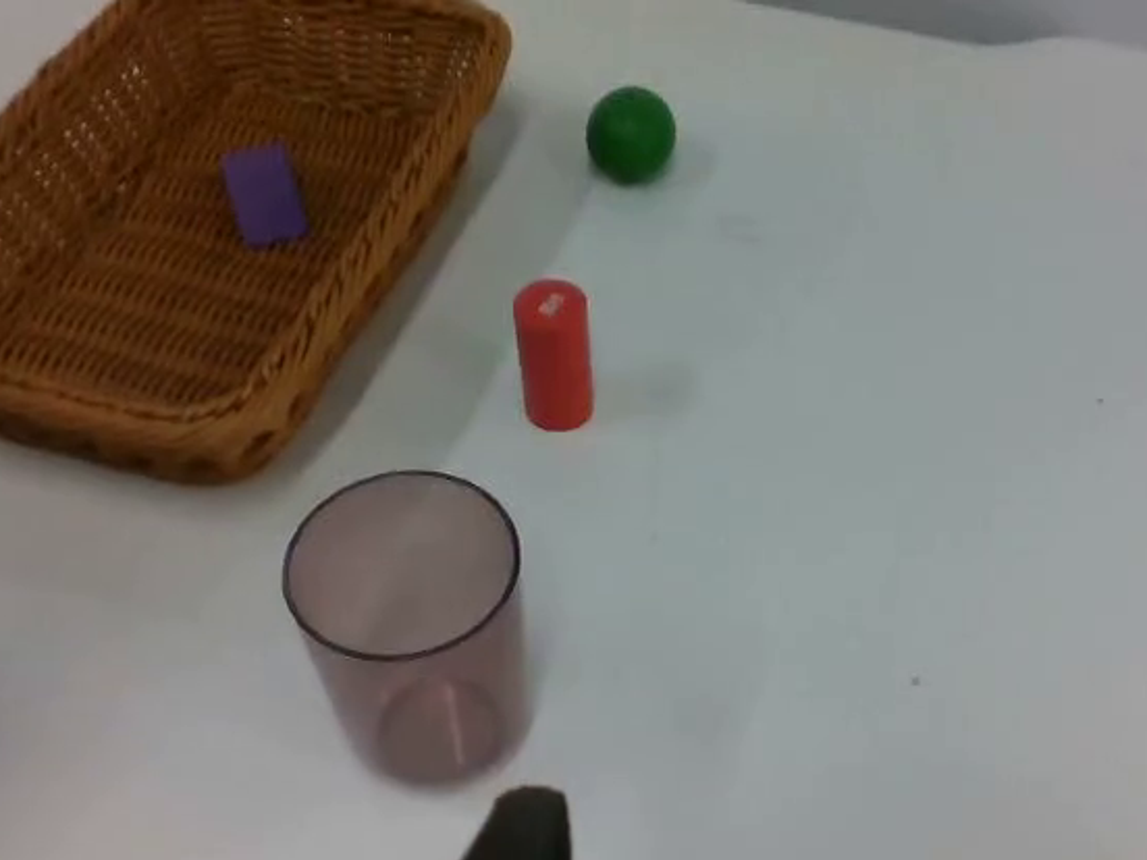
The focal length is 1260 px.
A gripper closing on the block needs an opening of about 1.2in.
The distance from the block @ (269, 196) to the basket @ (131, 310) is 3.1in.
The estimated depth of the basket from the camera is 22.4in.
